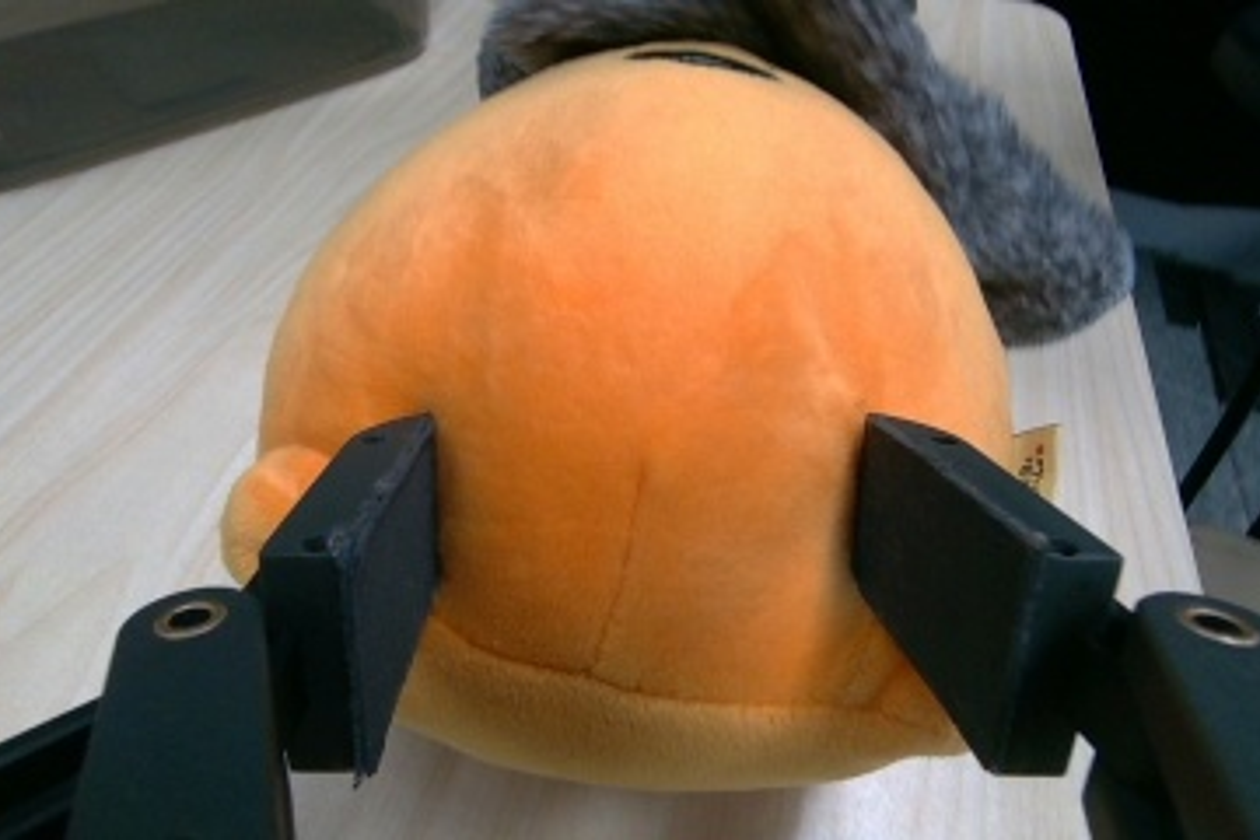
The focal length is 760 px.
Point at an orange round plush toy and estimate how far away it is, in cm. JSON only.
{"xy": [645, 351], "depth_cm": 8.7}
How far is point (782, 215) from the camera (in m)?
0.091
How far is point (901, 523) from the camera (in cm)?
8.4
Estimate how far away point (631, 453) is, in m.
0.087
